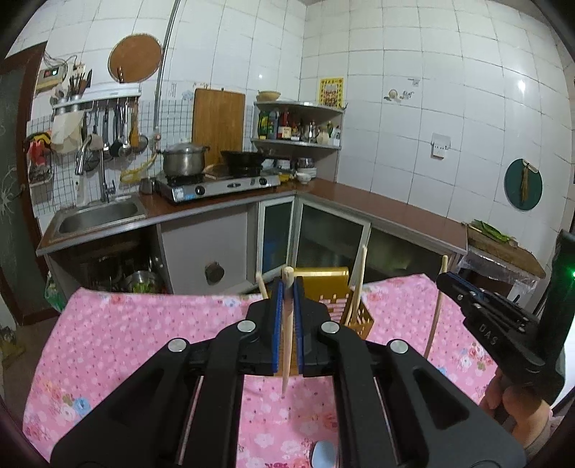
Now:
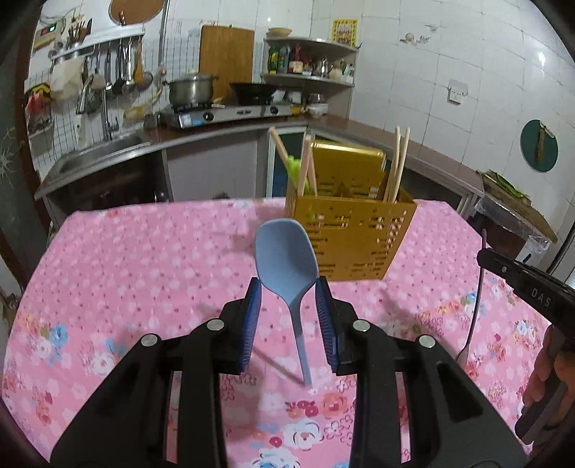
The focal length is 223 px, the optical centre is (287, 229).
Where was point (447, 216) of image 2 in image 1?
[423, 291]
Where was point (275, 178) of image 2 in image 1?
[265, 248]
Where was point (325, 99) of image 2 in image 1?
[313, 163]
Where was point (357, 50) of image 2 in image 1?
[343, 111]
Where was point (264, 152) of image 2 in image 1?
[254, 224]
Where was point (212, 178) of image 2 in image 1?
[204, 249]
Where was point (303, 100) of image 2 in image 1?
[292, 165]
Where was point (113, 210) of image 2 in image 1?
[116, 295]
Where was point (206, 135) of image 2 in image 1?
[198, 210]
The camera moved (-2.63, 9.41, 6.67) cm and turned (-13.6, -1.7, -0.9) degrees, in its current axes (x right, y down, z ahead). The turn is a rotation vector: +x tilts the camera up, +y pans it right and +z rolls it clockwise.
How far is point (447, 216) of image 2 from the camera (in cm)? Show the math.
Match in image 1: (423, 291)
Lens distortion: too large to triangulate
Estimated depth: about 49.9 cm
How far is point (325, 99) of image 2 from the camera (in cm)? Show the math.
Match in image 1: (313, 163)
Lens distortion: too large to triangulate
Estimated depth: about 170.1 cm
